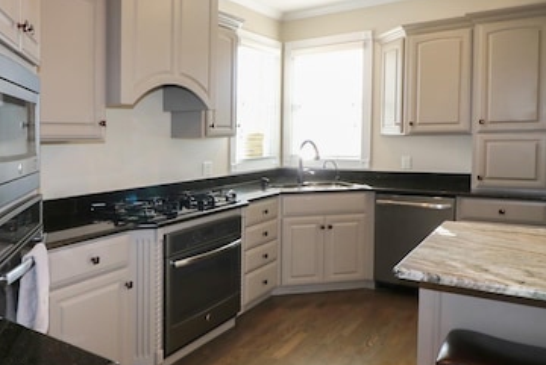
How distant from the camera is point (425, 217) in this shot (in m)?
4.06

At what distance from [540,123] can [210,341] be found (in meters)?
2.82

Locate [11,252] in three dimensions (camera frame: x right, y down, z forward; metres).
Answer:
(-0.78, 0.21, 1.39)

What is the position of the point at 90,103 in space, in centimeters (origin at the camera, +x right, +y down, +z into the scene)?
(-97, -42, 253)

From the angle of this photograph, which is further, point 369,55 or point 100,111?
point 369,55

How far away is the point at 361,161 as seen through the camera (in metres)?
4.82

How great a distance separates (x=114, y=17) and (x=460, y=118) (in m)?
2.80

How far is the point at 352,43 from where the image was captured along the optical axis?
15.6ft

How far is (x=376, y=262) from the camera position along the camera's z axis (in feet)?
14.2

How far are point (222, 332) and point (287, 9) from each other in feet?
10.6

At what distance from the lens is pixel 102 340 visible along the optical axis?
7.71ft

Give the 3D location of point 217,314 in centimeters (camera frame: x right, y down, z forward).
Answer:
(-37, 87, 316)

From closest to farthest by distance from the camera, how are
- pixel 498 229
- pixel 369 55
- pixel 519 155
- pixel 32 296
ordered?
pixel 32 296 → pixel 498 229 → pixel 519 155 → pixel 369 55

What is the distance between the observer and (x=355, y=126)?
16.0ft

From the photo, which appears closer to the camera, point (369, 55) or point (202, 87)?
point (202, 87)

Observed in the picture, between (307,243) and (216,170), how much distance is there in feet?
3.24

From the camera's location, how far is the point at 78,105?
2.46m

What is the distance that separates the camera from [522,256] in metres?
1.83

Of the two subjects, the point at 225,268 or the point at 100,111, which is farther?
the point at 225,268

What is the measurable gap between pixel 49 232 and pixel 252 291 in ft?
5.80

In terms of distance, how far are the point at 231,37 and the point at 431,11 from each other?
1858 millimetres

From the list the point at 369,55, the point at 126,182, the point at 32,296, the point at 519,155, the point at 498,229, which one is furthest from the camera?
the point at 369,55

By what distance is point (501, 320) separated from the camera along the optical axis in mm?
1816
